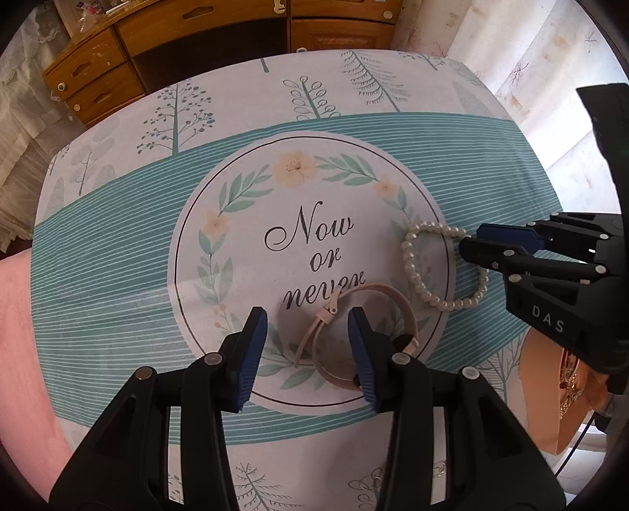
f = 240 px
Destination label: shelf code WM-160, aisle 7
### Could you estimate how much farther the point at <230, 148> is from the camera than the point at <513, 261>? Answer in cm. Round it.
around 8 centimetres

### Which is nearest the camera out of the point at <249, 330> and the tablecloth at <118, 243>?
the point at <249, 330>

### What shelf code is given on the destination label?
The shelf code is WM-160.

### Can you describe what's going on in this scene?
A black gripper with blue-tipped jaws is positioned over a table covered in a white and teal cloth with plant drawings and printed lettering. A thin pinkish strap loop lies on the cloth, and another black robotic gripper on the right is at a string of pearl-like beads. Wooden drawers and pale curtains are visible in the background.

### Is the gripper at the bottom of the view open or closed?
It's open.

